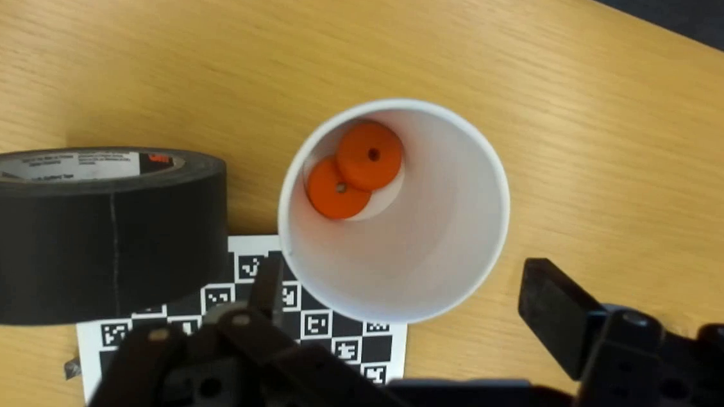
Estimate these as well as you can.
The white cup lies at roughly 21 centimetres from the camera.
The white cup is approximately 9 centimetres in width.
